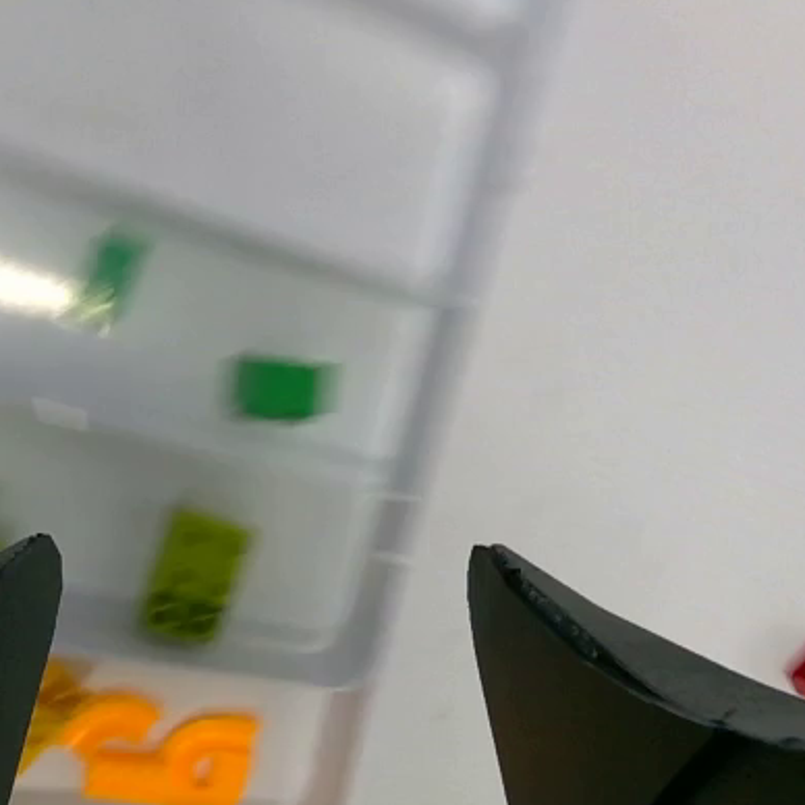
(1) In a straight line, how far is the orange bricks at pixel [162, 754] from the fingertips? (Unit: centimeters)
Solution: 21.5 centimeters
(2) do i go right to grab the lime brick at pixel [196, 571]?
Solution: No
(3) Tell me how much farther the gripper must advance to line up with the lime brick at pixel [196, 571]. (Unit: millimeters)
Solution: 81 millimeters
